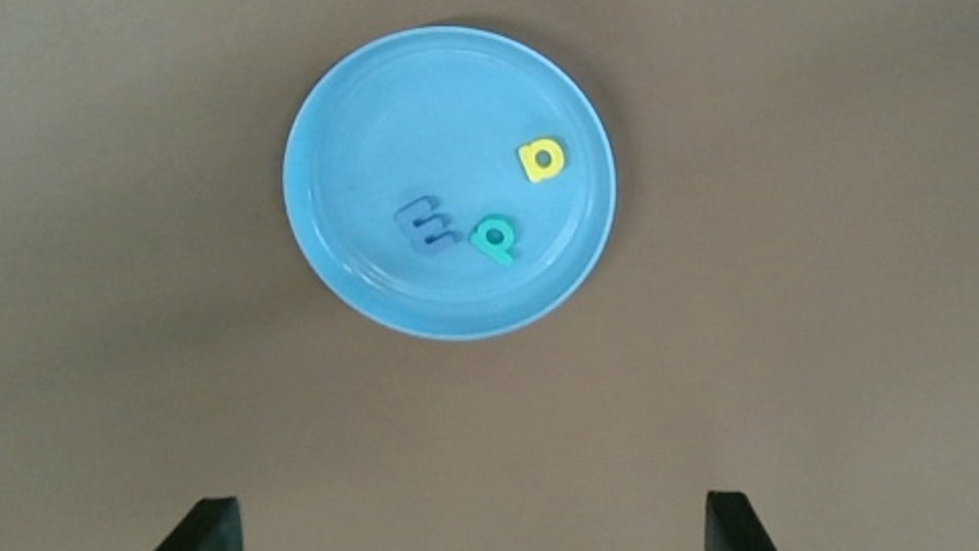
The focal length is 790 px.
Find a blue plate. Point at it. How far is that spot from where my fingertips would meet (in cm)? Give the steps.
Where the fingertips would meet: at (477, 508), depth ≈ 16.4 cm
Blue plate: at (451, 164), depth ≈ 47.9 cm
Ahead = object depth - fingertip depth = 47.9 - 16.4 = 31.5 cm
Right of the fingertips ≈ -3.6 cm
Down from the fingertips ≈ -9.2 cm
Distance = √(ahead² + right² + down²) = √(31.5² + (-3.6)² + (-9.2)²) = 33.0 cm
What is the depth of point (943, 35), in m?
0.459
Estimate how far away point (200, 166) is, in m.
0.483
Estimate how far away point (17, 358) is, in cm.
53.1
